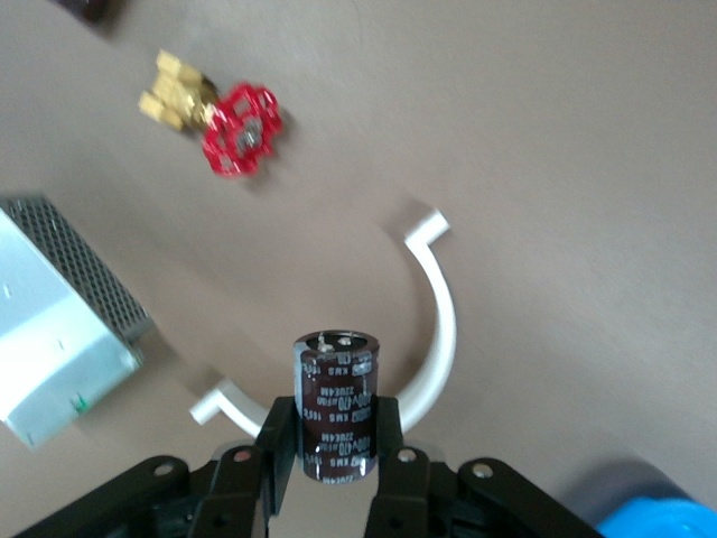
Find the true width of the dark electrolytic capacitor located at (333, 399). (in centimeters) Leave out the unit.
2.7
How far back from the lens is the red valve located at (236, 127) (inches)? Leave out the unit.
8.5
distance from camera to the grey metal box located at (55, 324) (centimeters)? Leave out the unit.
25.0
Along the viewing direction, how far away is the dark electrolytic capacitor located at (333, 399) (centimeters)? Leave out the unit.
14.5
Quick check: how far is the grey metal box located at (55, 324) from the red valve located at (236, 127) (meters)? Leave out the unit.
0.158
